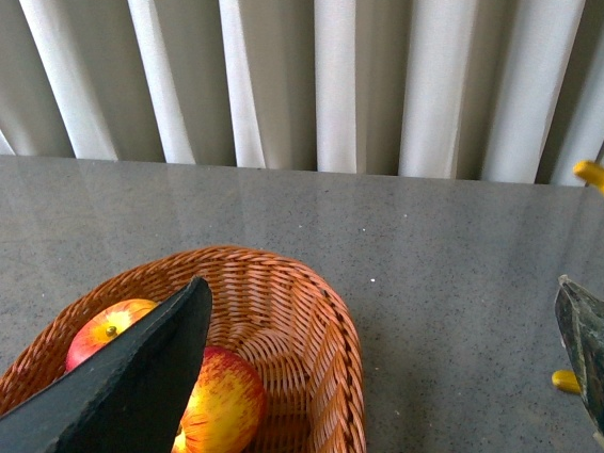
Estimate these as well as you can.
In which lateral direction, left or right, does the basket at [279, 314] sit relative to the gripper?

Left

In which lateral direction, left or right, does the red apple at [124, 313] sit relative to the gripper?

Left

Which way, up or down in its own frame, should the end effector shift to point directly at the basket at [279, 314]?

Down

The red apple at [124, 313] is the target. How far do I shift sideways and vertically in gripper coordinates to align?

Left by 17.1 centimeters, down by 16.0 centimeters

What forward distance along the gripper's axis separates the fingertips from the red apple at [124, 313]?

15.5 centimeters

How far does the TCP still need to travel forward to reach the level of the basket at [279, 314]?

20.6 centimeters

